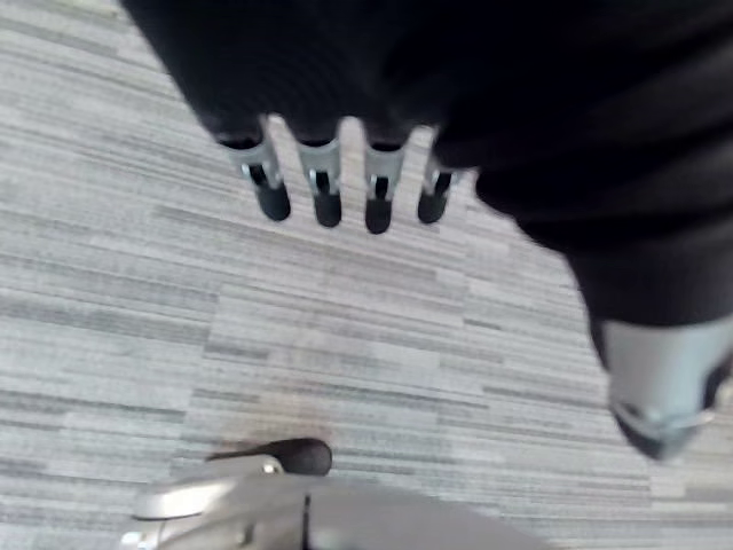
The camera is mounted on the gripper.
Can you tell how far pixel 371,127 is from the camera in millimetres? Reply in plain English.
Depth: 95 millimetres.

Let me know the depth of pixel 89,81. In millimetres, please. Reply in plain English.
Estimated at 632 millimetres.

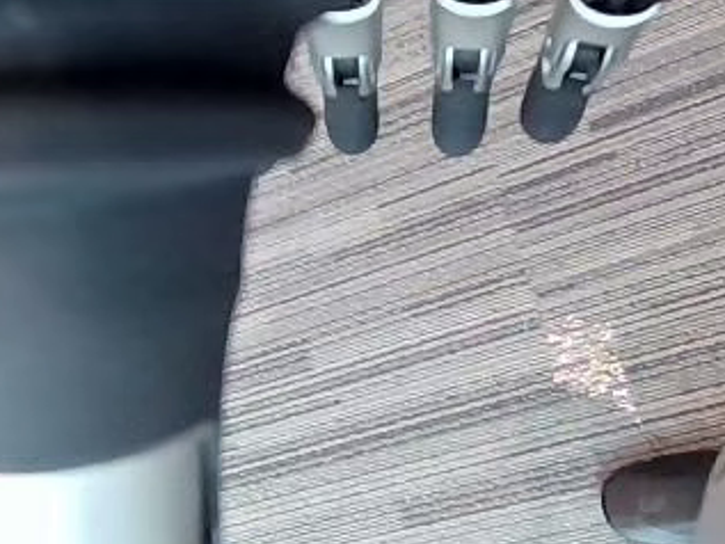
Can you tell how far pixel 40,449 is from the camera in millimetres? Reply in plain English.
Depth: 61 millimetres.

Let me know the depth of pixel 252,334. In millimetres, please. Reply in plain English.
Estimated at 655 millimetres.

